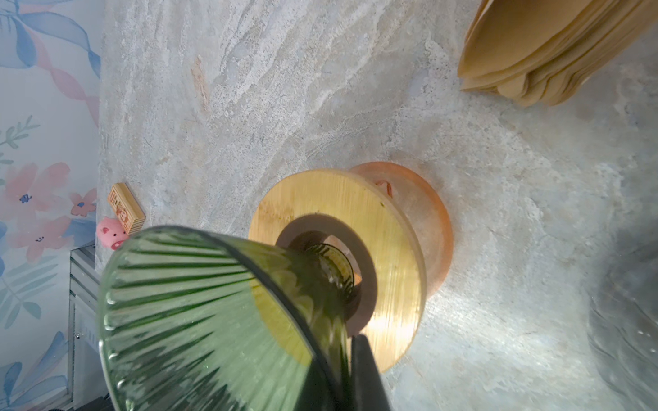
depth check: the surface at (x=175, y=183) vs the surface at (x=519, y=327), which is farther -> The surface at (x=175, y=183), I'd say.
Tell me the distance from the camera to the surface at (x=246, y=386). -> Estimated at 135 mm.
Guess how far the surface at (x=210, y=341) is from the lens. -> About 134 mm from the camera.
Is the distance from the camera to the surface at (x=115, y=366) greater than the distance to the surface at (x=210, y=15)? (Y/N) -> N
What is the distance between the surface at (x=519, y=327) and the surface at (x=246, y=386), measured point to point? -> Roughly 178 mm.
